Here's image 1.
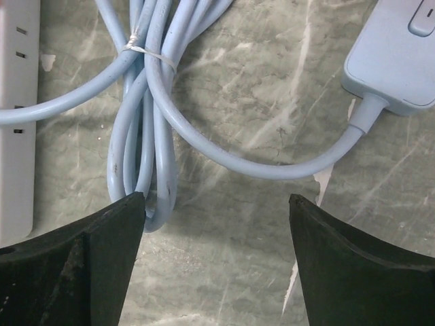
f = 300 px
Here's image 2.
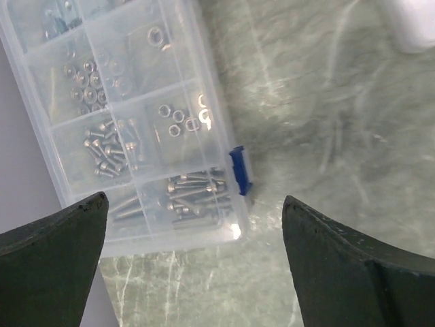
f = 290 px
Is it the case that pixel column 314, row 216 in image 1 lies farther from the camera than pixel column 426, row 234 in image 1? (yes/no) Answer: no
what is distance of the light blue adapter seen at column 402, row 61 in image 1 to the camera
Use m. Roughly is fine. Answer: 0.13
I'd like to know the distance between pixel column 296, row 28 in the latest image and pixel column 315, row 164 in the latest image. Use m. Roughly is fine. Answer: 0.09
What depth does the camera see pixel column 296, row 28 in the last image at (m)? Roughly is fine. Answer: 0.18
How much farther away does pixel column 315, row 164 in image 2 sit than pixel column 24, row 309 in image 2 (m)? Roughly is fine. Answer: 0.12
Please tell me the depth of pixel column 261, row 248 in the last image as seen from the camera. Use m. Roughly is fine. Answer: 0.22
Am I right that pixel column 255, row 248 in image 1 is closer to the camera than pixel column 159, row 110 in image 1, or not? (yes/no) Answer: no
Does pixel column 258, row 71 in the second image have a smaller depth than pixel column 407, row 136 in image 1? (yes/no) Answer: no
